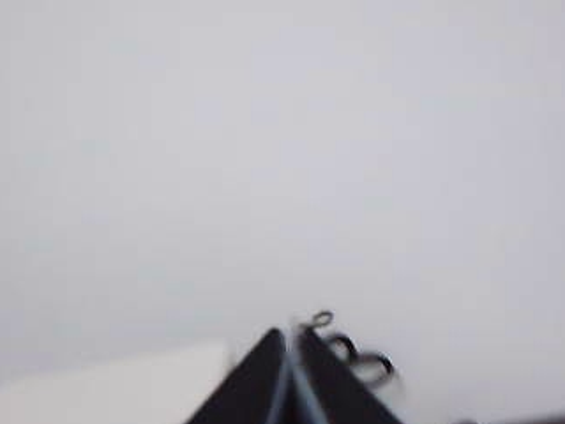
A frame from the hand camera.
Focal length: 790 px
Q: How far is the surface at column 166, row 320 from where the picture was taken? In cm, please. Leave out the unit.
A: 85.5
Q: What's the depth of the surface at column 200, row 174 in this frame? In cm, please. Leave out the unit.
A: 82.8
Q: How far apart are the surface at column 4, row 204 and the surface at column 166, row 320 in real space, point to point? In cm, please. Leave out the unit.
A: 20.9
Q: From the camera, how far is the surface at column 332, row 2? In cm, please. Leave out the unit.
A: 79.5
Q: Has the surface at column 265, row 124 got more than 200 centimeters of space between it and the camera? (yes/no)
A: no
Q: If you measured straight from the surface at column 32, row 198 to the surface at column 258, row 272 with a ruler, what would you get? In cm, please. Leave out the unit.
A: 24.8
